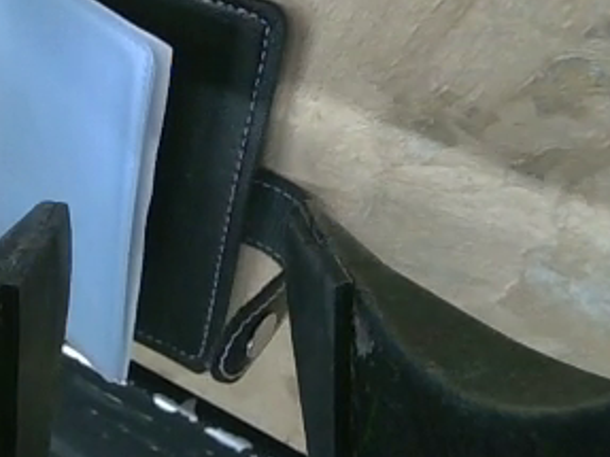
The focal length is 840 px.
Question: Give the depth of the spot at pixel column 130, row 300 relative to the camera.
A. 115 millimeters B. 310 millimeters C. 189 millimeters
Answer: C.

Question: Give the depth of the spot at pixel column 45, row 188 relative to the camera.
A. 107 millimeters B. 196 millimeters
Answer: B.

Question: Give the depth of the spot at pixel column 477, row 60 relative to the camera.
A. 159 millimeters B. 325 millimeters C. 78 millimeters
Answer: A.

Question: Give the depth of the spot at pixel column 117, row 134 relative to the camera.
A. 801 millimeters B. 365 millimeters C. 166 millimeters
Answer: C.

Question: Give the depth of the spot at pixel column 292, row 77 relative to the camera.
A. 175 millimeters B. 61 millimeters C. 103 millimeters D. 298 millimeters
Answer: A.

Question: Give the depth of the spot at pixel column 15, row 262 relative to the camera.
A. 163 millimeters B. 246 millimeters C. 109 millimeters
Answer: C.

